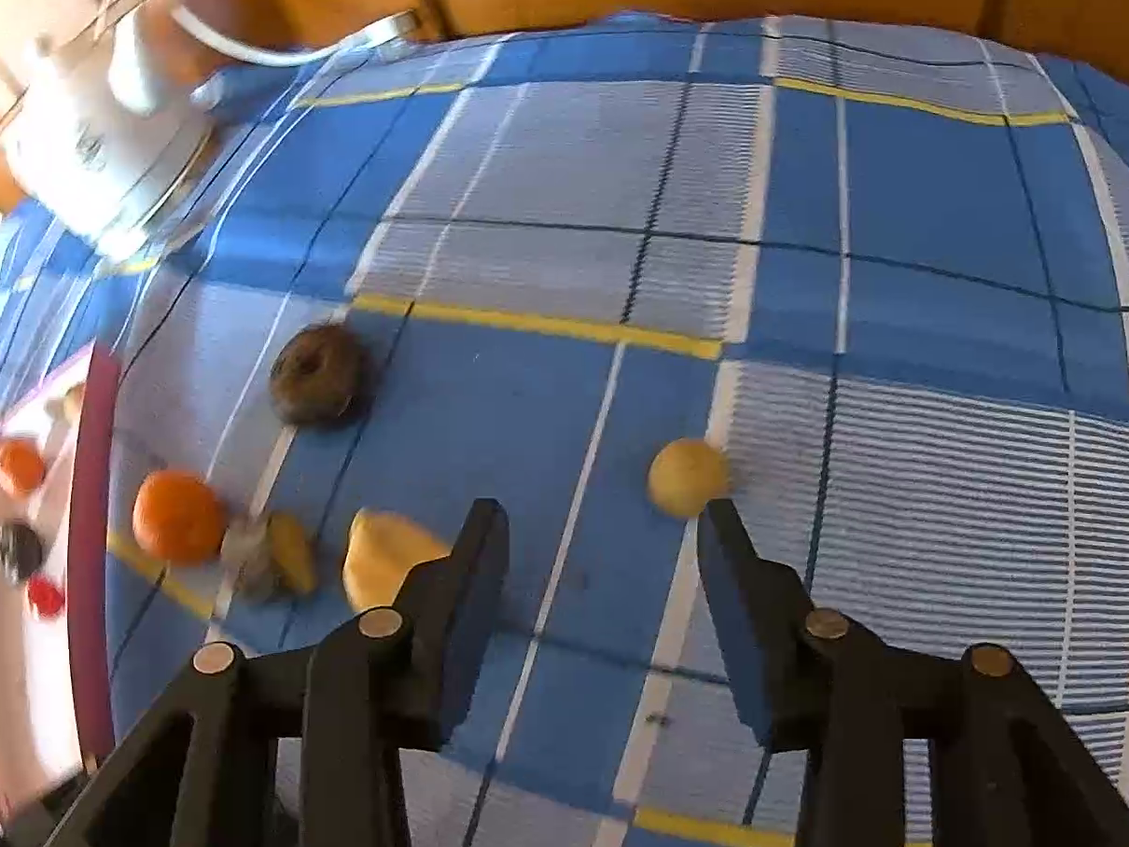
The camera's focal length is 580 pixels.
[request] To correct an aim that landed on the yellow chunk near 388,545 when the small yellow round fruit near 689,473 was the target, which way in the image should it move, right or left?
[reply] Right.
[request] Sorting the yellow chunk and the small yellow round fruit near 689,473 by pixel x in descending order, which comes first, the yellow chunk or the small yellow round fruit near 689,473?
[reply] The small yellow round fruit.
